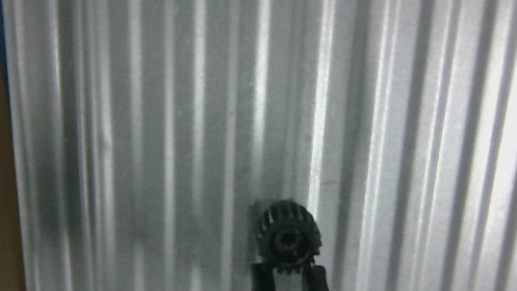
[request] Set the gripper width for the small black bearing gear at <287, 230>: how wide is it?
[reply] 20 millimetres.
